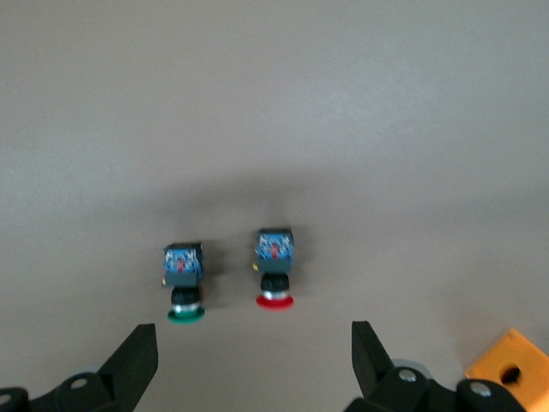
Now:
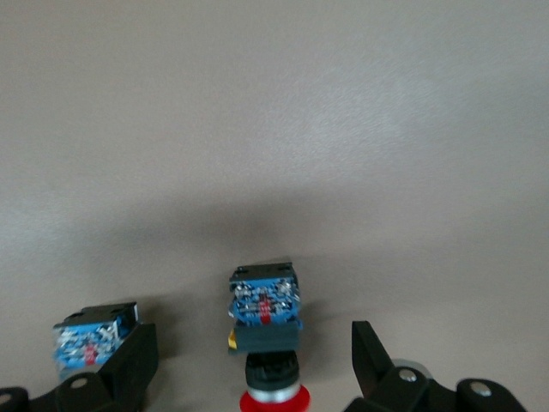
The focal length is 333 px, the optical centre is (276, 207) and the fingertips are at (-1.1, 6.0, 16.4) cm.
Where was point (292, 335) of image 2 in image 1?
[288, 266]
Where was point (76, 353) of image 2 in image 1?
[174, 264]
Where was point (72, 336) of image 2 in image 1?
[172, 254]
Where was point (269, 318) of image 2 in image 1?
[276, 256]
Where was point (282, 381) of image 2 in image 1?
[279, 288]
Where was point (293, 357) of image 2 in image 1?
[287, 277]
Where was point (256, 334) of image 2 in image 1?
[269, 263]
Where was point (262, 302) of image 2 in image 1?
[273, 247]
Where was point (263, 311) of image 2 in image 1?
[273, 251]
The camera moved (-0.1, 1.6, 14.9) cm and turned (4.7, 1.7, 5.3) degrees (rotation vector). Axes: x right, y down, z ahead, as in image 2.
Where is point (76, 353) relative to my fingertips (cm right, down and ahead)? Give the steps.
Match in image 1: (174, 264)
Lens distortion: small
With the camera's turn undone = (174, 264) rotated by (-4.7, -1.7, -5.3) degrees = (168, 303)
Parallax in x = 168 - 76 = 92 px
Pixels from centre = 168 - 276 = -108 px
Depth = (focal length × move right - pixels from centre × move ahead) / parallax = (333 × (-0.1) - (-108) × 14.9) / 92 = (-33.3 - (-1609.2)) / 92 = 1575.9 / 92 = 17.1 cm
Right of the camera = (x - centre x) × depth / focal length = (76 - 276) × 17.1 / 333 = -10.3 cm
Down from the camera = (y - centre y) × depth / focal length = (353 - 207) × 17.1 / 333 = 7.5 cm
From the fingertips = (right, down, depth) - fingertips = (-10.3, 7.5, 17.1) - (-1.1, 6.0, 16.4) = (-9.2, 1.5, 0.7) cm
Between the fingers? no
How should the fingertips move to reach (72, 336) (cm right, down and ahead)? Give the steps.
Match in image 1: (172, 254)
Lens distortion: small
With the camera's turn undone = (172, 254) rotated by (-4.7, -1.7, -5.3) degrees = (165, 293)
Parallax in x = 165 - 72 = 93 px
Pixels from centre = 165 - 276 = -111 px
Depth = (focal length × move right - pixels from centre × move ahead) / parallax = (333 × (-0.1) - (-111) × 14.9) / 93 = (-33.3 - (-1653.9)) / 93 = 1620.6 / 93 = 17.4 cm
Right of the camera ≈ -10.8 cm
Down from the camera ≈ 6.8 cm
From the fingertips = (right, down, depth) - fingertips = (-10.8, 6.8, 17.4) - (-1.1, 6.0, 16.4) = (-9.7, 0.8, 1.0) cm
Between the fingers? no
